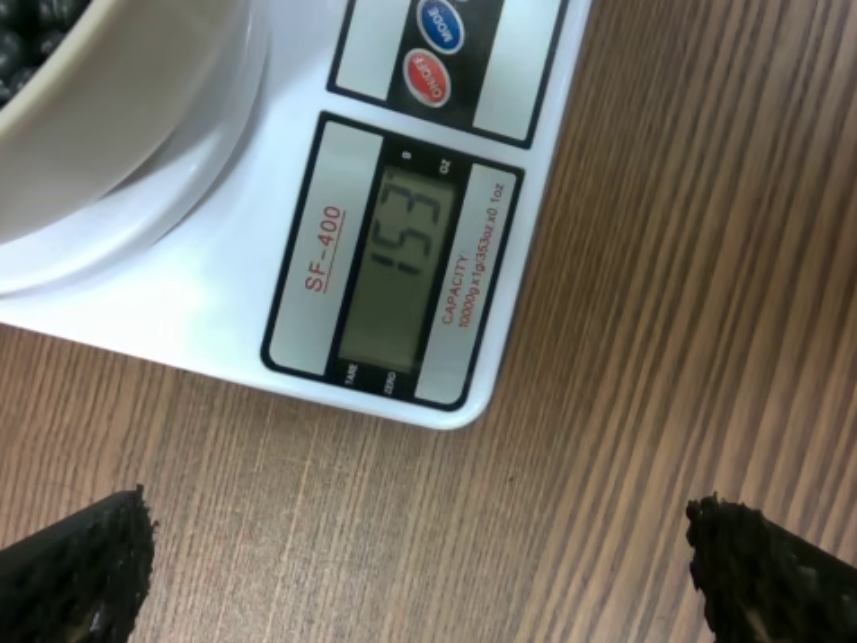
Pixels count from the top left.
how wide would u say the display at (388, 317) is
2.0 centimetres
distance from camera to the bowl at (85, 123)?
8.0 centimetres
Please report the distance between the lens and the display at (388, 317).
15.4 centimetres
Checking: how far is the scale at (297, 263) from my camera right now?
15.1 centimetres
